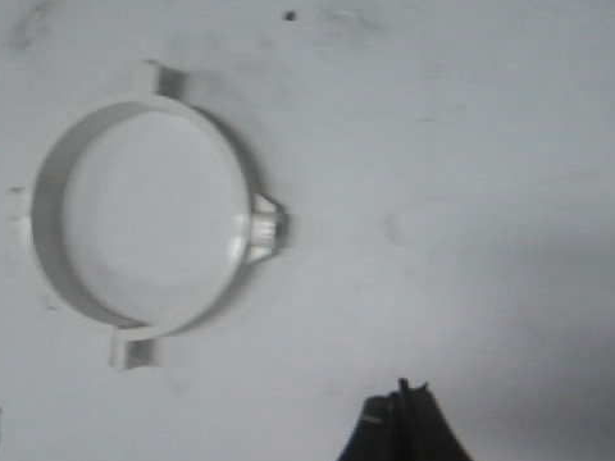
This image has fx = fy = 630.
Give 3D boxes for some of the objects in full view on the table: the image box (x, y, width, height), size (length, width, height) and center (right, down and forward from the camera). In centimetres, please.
1. white plastic ring: [28, 61, 251, 308]; [11.8, 11.4, 1.8]; [-8.2, -0.6, 33.4] cm

